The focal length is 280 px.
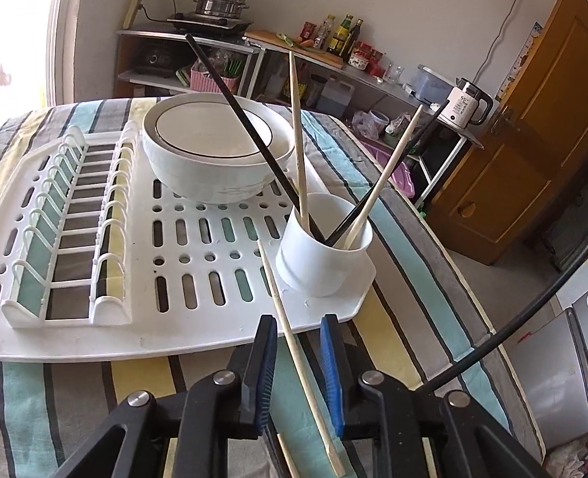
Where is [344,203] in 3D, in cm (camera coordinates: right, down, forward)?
(4.4, -3.1, 24.8)

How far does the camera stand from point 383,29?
1180 millimetres

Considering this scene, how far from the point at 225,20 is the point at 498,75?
156.7 centimetres

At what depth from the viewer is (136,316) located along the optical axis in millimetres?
180

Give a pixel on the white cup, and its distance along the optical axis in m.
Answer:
(326, 259), 0.209 m

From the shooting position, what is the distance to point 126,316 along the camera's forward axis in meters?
0.17

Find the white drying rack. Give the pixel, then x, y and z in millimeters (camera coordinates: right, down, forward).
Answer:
(74, 333), at (-157, 65, 149)

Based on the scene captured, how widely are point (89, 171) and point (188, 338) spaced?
0.23 meters

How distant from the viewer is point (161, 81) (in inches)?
44.91

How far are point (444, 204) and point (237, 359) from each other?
168.5 centimetres

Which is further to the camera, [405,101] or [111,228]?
[405,101]

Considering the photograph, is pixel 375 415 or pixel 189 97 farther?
pixel 189 97

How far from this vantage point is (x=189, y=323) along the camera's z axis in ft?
0.63

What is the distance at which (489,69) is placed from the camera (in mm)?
1177

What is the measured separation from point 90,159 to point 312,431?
36.8cm

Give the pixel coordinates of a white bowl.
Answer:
(217, 153)

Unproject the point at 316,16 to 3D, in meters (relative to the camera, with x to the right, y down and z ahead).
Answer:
(0.114, -1.213, 1.190)

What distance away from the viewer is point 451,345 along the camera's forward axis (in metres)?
0.27

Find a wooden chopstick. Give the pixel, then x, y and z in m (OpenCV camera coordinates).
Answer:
[291,342], at (-0.002, 0.080, 0.210)

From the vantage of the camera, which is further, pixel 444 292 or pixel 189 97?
pixel 444 292

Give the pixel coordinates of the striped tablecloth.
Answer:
(28, 412)

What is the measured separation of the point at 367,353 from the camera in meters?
0.23
